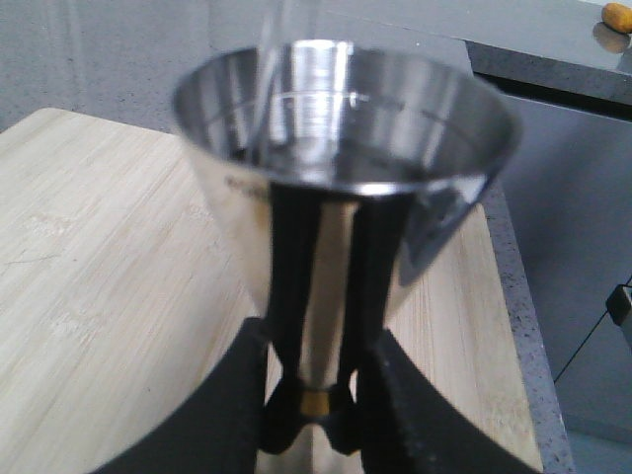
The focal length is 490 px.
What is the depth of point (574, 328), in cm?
89.4
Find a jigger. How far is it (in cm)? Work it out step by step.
Position in the image: (378, 147)
Edges: (316, 423), (317, 40)
Span in the image = sqrt((317 - 316)^2 + (423 - 40)^2) = 383 px
Physical span ≈ 8.5 cm
Distance from the camera = focal length * physical span / span in the image = 490 * 8.5 / 383 = 10.9 cm
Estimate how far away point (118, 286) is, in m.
0.213
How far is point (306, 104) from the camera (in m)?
0.116
